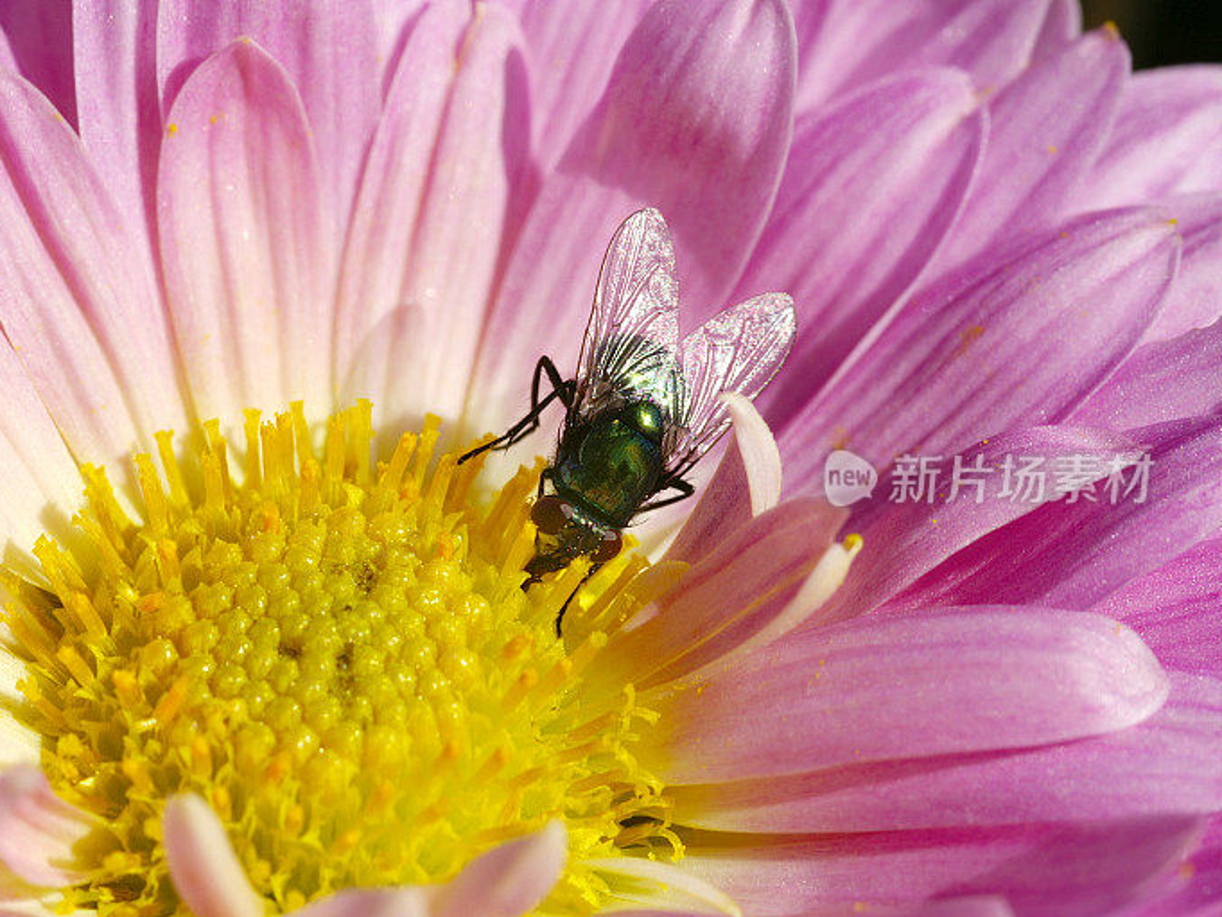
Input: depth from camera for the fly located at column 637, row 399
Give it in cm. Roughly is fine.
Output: 5 centimetres
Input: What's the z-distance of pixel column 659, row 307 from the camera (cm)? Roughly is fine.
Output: 5 centimetres
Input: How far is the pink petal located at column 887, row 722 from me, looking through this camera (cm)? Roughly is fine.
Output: 5 centimetres
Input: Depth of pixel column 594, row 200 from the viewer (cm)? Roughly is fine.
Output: 5 centimetres
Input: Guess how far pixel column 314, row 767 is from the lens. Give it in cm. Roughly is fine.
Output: 5 centimetres
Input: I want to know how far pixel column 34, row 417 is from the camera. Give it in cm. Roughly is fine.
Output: 5 centimetres
